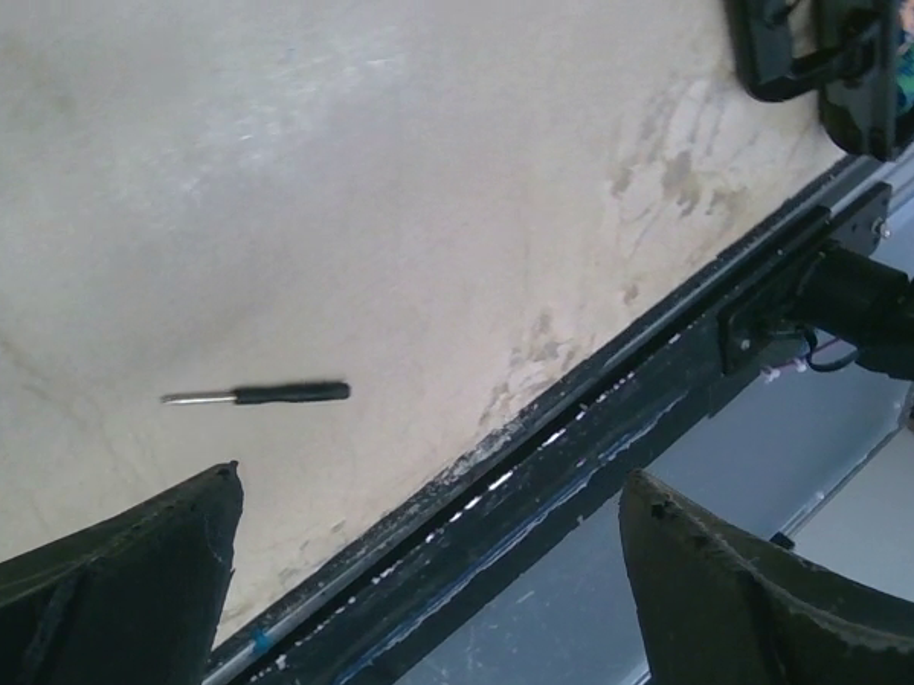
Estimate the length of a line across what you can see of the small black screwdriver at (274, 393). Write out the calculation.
Physical size ≈ 8.0 cm
Edges: (160, 398), (349, 390)
Size in the image = √((349 - 160)² + (398 - 390)²) = 189 px
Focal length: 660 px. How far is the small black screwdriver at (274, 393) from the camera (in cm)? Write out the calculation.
Depth = focal length × physical size / size in the image = 660 × 8.0 / 189 = 27.9 cm
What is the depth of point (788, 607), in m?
0.073
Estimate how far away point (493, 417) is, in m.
0.386
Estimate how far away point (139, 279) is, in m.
0.226
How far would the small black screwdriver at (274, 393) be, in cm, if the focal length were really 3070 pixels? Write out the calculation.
Depth = focal length × physical size / size in the image = 3070 × 8.0 / 189 = 129.9 cm
